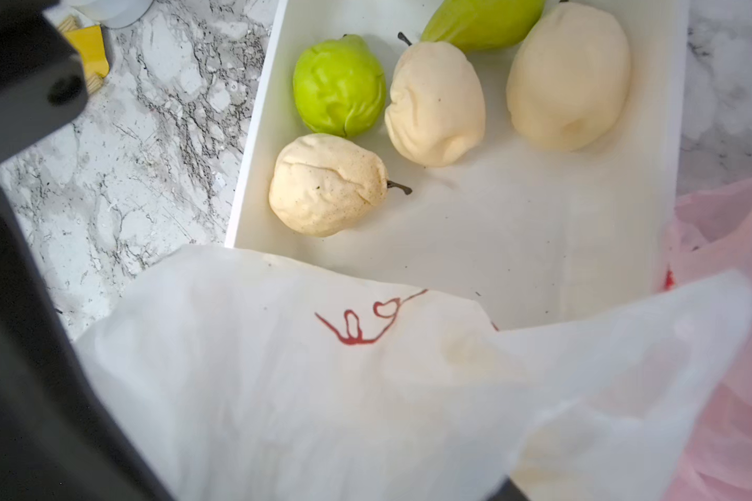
Up or down, in the image from the gripper's camera, to point the fingers at the pink bag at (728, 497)?
=> down
How far across, left or right, is the white tray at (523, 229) from the jaws? Answer in inches.
=> right 5.6 inches
How far should I advance the hand so its fingertips are level with the white tray? Answer in inches.
=> 7.1 inches
how far is the pink bag in front of gripper along the direction its pointing
Answer in inches.
=> 1.1 inches
